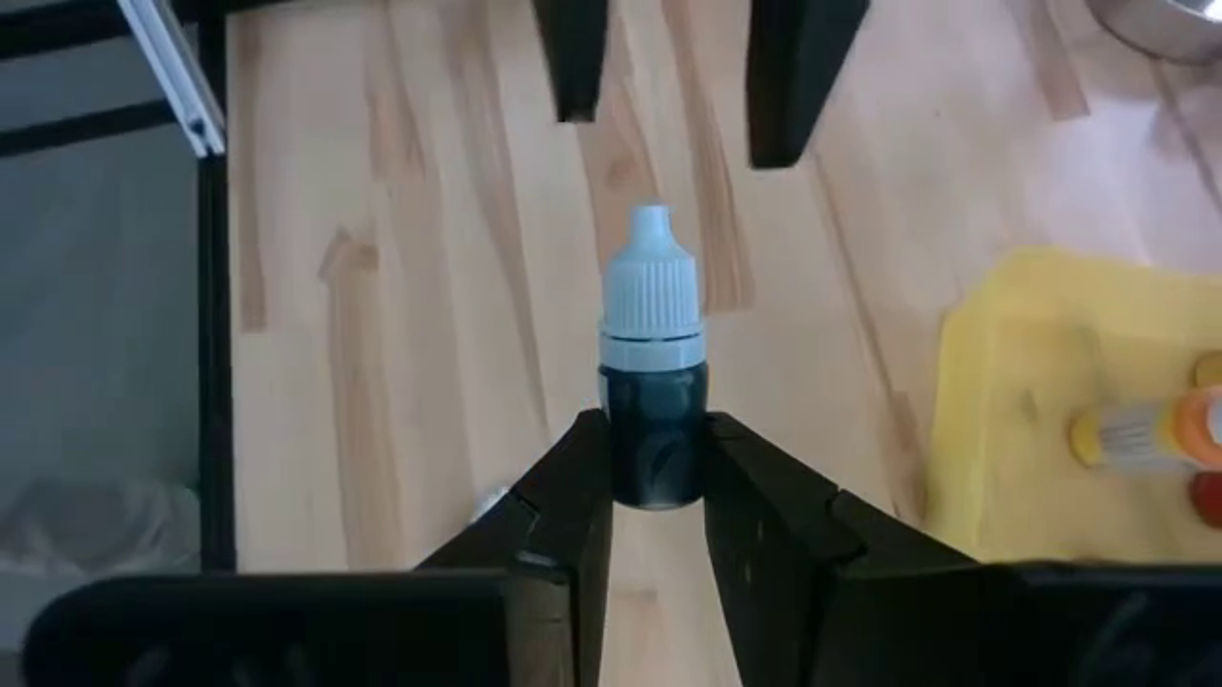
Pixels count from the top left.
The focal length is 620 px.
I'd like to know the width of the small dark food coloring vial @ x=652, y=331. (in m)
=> Probably around 0.016 m.
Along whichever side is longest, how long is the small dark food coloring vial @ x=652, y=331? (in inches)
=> It measures roughly 1.9 in.
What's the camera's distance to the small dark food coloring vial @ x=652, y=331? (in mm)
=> It's roughly 95 mm from the lens.
